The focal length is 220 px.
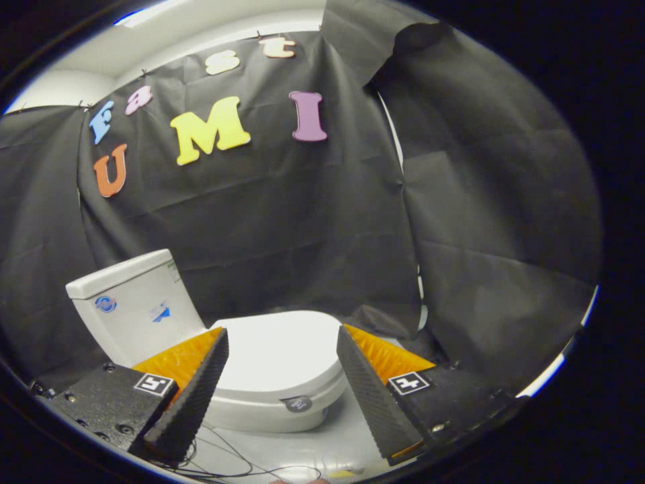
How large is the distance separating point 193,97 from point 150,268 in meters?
1.04

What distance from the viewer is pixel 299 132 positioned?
2.846 ft

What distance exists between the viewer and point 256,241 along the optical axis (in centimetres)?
101.0

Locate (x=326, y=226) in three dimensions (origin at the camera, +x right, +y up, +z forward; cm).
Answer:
(2.2, 8.6, 102.8)

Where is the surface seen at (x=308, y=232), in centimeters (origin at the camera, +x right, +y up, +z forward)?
(-6.8, 5.3, 102.7)

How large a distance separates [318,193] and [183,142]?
75.1 centimetres

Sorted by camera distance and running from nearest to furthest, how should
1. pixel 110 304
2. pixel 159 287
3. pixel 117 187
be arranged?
pixel 110 304, pixel 159 287, pixel 117 187

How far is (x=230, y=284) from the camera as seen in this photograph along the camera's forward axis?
1062 mm

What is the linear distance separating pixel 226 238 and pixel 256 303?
0.45 metres

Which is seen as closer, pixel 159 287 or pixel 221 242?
pixel 159 287

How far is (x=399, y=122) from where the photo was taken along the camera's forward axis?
2.316 ft

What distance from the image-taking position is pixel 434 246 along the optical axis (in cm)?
69.1

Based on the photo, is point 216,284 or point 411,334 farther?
point 216,284

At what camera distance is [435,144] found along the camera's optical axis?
57.6cm

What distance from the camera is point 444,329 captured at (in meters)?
0.61

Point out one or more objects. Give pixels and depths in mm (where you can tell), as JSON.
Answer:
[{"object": "small round tag", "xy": [297, 403]}, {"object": "bowl", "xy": [266, 411]}, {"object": "white tank", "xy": [135, 305], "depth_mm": 393}, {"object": "pale floor", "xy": [334, 444]}]

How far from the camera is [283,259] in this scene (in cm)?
105.1
